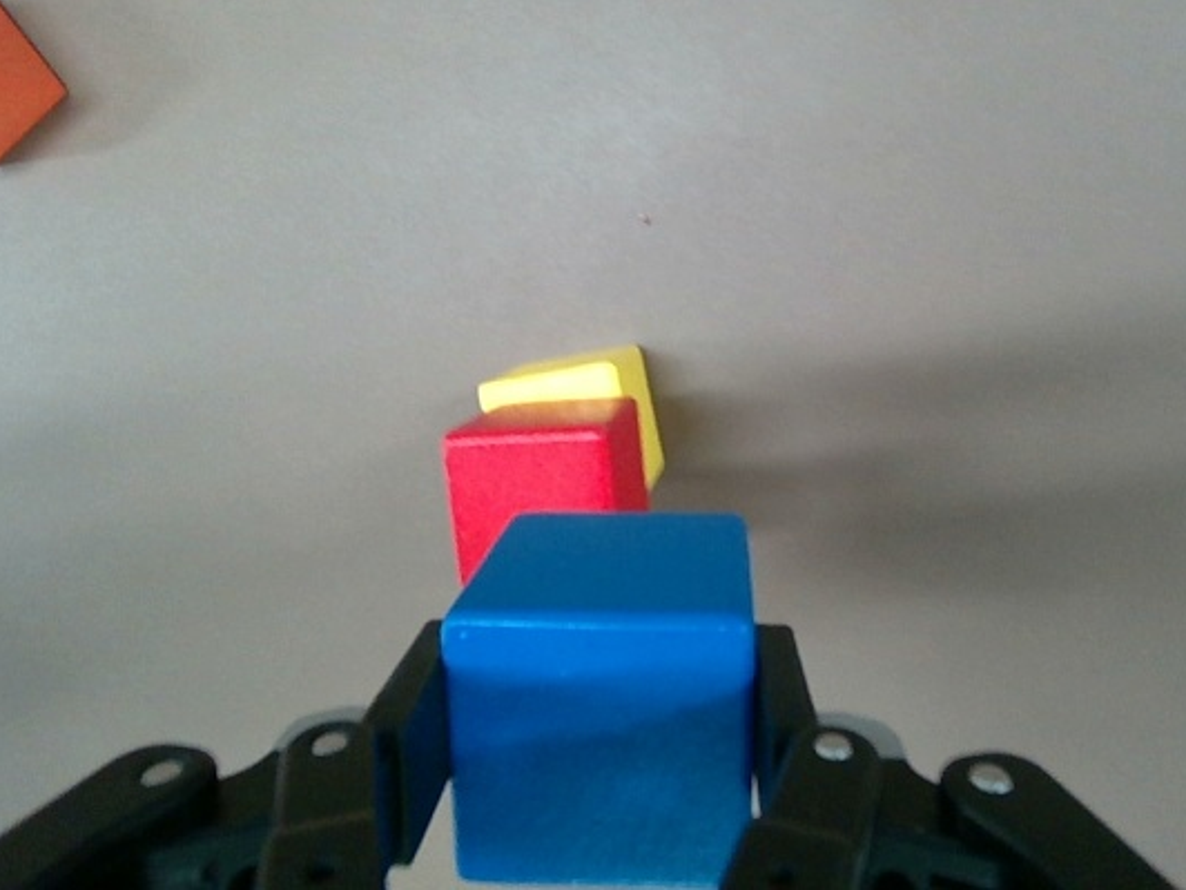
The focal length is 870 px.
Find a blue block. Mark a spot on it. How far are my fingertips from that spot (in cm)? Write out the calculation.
Where the fingertips would meet: pixel (613, 672), depth ~ 16.4 cm
Blue block: pixel (603, 692), depth ~ 13.5 cm
Forward = object depth - fingertip depth = 13.5 - 16.4 = -2.9 cm
Right of the fingertips ~ 0.0 cm
Down from the fingertips ~ -0.7 cm
Distance = sqrt(forward**2 + right**2 + down**2) = sqrt((-2.9)**2 + 0.0**2 + (-0.7)**2) = 3.0 cm
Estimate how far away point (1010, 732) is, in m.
0.336
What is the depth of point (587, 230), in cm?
33.0
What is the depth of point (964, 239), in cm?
31.2
